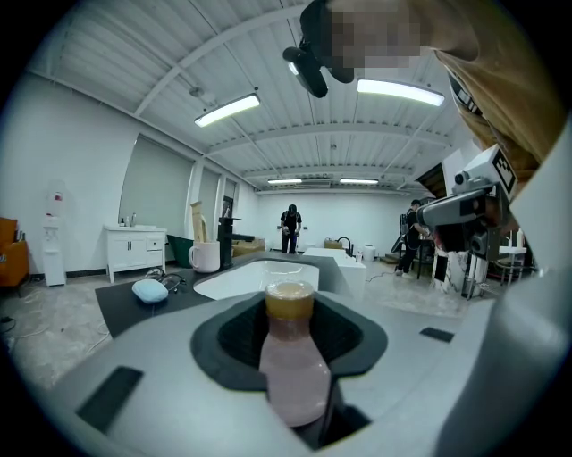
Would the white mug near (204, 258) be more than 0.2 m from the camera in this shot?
yes
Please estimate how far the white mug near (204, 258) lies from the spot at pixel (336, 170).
3.84 m
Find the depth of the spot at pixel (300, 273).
0.55 m
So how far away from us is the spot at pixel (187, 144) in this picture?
2.18 m
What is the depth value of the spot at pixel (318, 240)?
4.50 m
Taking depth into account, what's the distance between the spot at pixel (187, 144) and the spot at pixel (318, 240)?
4.51 m
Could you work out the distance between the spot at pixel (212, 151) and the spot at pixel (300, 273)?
3.41 m
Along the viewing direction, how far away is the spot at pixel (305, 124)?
2.03 m
